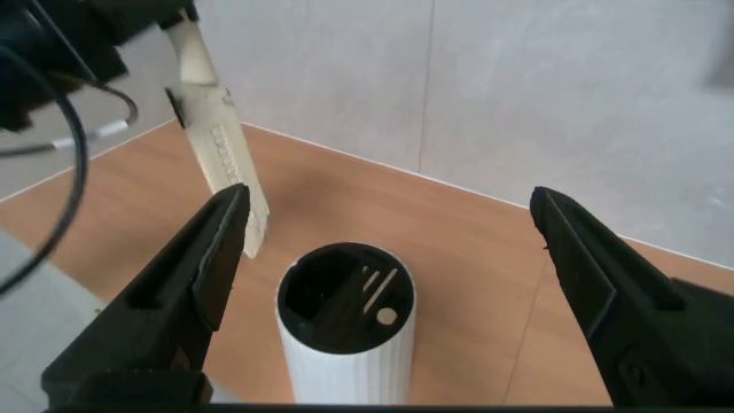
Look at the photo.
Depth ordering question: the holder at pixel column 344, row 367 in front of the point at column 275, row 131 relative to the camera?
yes
